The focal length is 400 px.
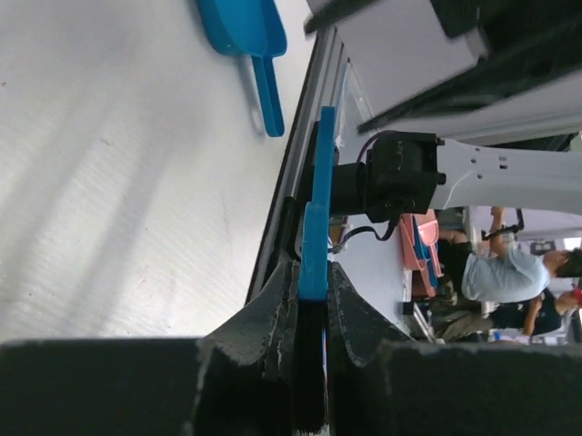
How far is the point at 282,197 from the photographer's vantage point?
0.422m

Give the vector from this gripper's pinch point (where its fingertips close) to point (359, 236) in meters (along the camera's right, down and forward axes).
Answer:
(0.100, 0.009, 0.467)

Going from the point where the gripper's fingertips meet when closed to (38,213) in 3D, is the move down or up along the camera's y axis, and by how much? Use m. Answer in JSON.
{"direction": "up", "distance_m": 0.023}

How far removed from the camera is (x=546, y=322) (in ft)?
8.900

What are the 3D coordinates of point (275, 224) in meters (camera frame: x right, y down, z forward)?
(-0.014, 0.007, 0.406)

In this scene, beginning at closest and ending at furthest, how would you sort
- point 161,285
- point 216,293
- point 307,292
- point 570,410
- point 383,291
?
point 570,410
point 307,292
point 161,285
point 216,293
point 383,291

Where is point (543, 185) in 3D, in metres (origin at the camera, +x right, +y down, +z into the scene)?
(0.255, -0.033, 0.374)

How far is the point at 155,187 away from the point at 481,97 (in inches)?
7.88

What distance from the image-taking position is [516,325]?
282.1cm

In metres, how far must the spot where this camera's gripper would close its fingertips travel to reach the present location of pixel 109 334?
0.140

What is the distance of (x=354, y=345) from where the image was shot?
0.235 ft

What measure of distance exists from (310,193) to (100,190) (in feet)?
0.846

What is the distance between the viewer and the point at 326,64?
541mm

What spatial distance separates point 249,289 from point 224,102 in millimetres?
164

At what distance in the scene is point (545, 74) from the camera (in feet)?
0.533

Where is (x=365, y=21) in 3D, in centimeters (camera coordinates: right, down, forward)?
(11.3, -29.3, 57.8)

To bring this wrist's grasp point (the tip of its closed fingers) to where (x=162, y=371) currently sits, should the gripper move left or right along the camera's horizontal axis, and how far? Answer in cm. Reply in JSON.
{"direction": "left", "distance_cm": 2.2}

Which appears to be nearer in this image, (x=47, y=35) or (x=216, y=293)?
(x=47, y=35)

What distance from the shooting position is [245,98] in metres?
0.373

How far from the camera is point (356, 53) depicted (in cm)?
61.9

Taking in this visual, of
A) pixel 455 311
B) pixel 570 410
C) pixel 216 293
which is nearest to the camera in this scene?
pixel 570 410

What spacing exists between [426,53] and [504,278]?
2.097m

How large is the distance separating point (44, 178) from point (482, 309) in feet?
10.714

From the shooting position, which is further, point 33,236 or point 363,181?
point 363,181

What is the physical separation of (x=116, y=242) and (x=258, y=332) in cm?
17.8

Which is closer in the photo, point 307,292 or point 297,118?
point 307,292

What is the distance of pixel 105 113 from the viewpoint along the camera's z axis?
23.5 centimetres
